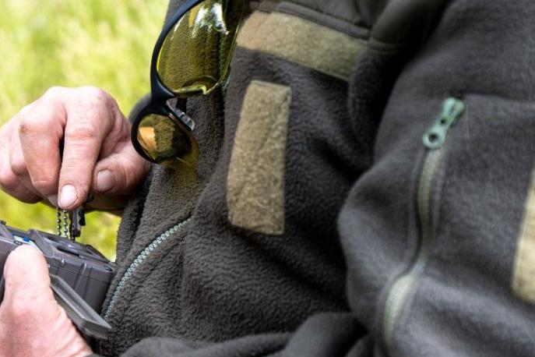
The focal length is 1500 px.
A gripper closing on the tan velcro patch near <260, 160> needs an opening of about 38 mm.
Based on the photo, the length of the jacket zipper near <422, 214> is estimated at 163 mm.
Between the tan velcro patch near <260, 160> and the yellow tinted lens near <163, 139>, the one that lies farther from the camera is the yellow tinted lens.
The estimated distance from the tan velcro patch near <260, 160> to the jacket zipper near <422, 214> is 149 mm.
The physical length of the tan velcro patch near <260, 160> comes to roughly 105 mm.
